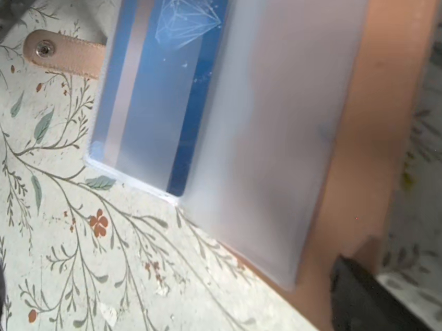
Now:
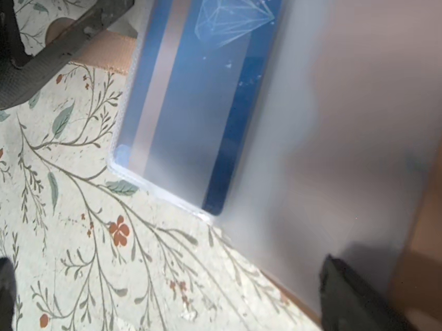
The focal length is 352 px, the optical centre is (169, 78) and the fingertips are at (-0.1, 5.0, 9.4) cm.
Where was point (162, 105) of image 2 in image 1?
[129, 104]
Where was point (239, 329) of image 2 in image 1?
[205, 297]
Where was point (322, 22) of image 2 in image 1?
[257, 24]
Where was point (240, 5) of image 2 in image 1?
[193, 13]
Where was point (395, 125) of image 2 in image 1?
[310, 104]
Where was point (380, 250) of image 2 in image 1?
[301, 206]
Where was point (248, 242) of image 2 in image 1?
[207, 217]
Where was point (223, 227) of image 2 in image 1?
[185, 207]
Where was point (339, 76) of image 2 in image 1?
[270, 68]
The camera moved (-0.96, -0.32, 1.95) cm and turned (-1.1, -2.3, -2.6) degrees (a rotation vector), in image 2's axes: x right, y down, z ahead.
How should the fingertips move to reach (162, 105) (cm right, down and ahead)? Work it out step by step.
In image 1: (129, 104)
Lens distortion: small
With the camera's turn undone = (129, 104) rotated by (1.1, 2.3, 2.6) degrees = (142, 96)
Shift in x = 142 - 162 = -20 px
Pixels from centre = 142 - 169 = -27 px
Depth = (focal length * move right - pixels from centre * move ahead) / shift = (352 * (-0.96) - (-27) * 1.95) / (-20) = (-337.92 - (-52.65)) / (-20) = -285.27 / (-20) = 14.3 cm
Right of the camera = (x - centre x) * depth / focal length = (162 - 169) * 14.3 / 352 = -0.3 cm
Down from the camera = (y - centre y) * depth / focal length = (105 - 78) * 14.3 / 352 = 1.1 cm
Offset = (right, down, depth) - fingertips = (-0.3, 1.1, 14.3) - (-0.1, 5.0, 9.4) = (-0.2, -3.9, 4.9) cm
Between the fingers? no
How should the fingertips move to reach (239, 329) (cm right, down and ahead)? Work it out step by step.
In image 1: (205, 297)
Lens distortion: small
With the camera's turn undone = (205, 297) rotated by (1.1, 2.3, 2.6) degrees = (209, 290)
Shift in y = 290 - 329 = -39 px
Pixels from centre = 290 - 78 = 212 px
Depth = (focal length * move down - pixels from centre * move ahead) / shift = (352 * (-0.32) - 212 * 1.95) / (-39) = (-112.64 - 413.4) / (-39) = -526.04 / (-39) = 13.5 cm
Right of the camera: about 2.7 cm
Down from the camera: about 9.1 cm
Offset = (right, down, depth) - fingertips = (2.7, 9.1, 13.5) - (-0.1, 5.0, 9.4) = (2.8, 4.1, 4.1) cm
Between the fingers? no
